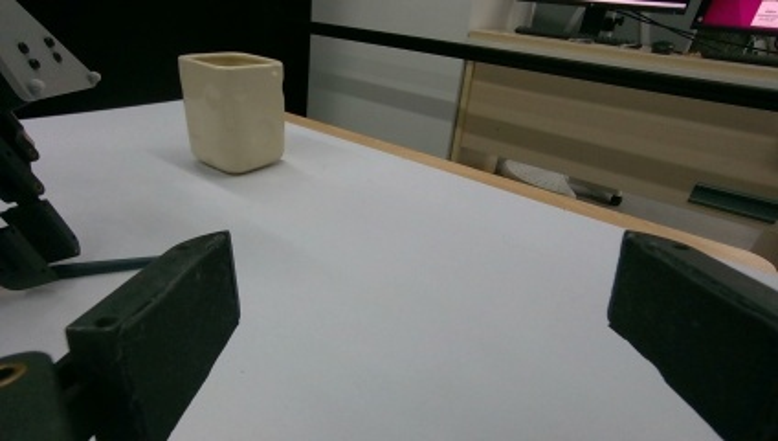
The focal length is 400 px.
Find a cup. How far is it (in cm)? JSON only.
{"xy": [230, 79], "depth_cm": 36.2}
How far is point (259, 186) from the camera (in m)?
0.397
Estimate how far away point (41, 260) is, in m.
0.227
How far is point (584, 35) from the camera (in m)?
1.474
